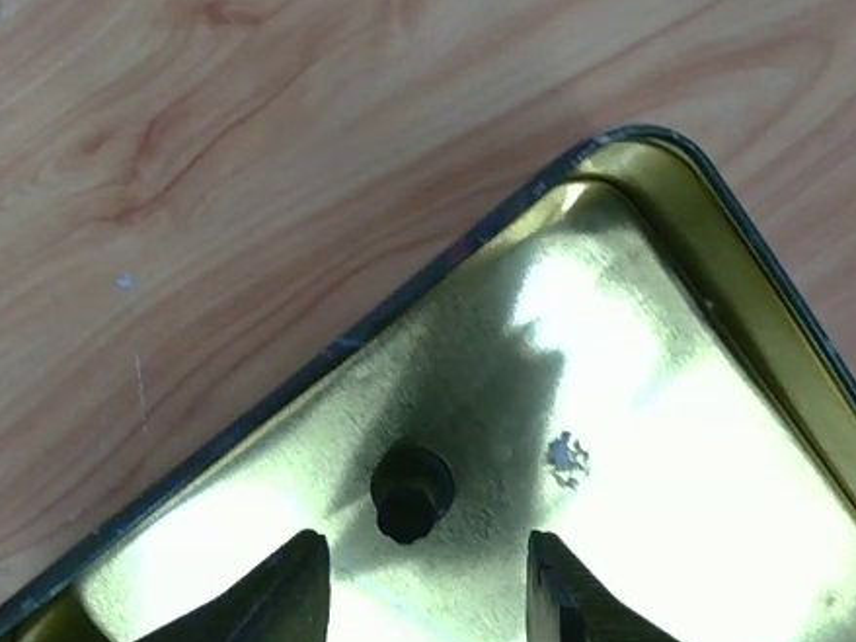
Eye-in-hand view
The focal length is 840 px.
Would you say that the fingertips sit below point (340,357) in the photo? yes
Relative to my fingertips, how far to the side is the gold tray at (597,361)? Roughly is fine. 3 centimetres to the right
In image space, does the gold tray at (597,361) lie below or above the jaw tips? above
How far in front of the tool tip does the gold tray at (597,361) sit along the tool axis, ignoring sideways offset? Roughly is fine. 5 centimetres
